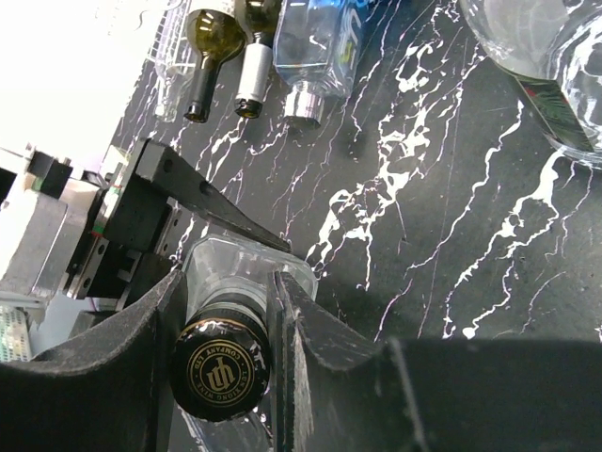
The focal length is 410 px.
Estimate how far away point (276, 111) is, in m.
0.447
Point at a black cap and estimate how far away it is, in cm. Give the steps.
Pixel: (220, 366)
Endpoints: (220, 296), (220, 421)
Span in the image = 421 - 296 = 125 px
True span ≈ 3.7 cm
Distance from the camera = focal length * true span / span in the image = 410 * 3.7 / 125 = 12.1 cm
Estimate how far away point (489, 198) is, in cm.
26.7
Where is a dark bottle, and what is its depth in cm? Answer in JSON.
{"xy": [217, 37], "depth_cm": 47.0}
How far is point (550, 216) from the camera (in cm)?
23.9
